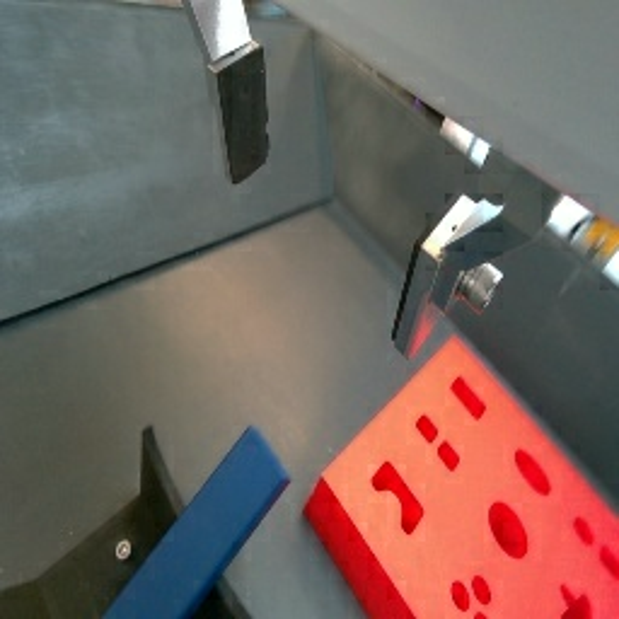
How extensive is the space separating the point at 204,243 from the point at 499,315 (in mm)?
385

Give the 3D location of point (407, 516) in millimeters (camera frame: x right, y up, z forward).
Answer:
(87, -128, 311)

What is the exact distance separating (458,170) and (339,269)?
0.608 feet

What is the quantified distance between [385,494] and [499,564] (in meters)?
0.10

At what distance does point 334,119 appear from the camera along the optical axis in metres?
0.60

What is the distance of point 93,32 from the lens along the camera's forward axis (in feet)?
1.23

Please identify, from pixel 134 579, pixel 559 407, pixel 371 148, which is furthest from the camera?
pixel 371 148

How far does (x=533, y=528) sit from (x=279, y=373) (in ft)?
0.82

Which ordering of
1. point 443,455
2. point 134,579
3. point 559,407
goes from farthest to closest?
1. point 559,407
2. point 443,455
3. point 134,579

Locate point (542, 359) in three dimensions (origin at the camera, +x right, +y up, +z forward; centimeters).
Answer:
(30.2, -4.7, 47.1)

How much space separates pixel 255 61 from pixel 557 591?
360 mm

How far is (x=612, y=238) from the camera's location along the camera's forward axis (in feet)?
1.49

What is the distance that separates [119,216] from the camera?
1.269 feet

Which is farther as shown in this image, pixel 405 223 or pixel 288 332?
pixel 405 223

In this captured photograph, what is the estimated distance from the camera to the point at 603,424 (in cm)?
44.2

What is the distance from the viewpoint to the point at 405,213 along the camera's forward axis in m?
0.55

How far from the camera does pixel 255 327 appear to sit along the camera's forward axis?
1.362 feet

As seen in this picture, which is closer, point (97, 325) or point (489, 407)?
point (97, 325)

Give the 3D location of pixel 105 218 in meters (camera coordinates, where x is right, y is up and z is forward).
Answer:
(-0.199, 0.068, 0.377)

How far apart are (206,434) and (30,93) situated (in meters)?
0.28

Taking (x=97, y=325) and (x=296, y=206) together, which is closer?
(x=97, y=325)

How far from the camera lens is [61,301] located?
0.35 meters

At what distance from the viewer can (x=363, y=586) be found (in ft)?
0.94
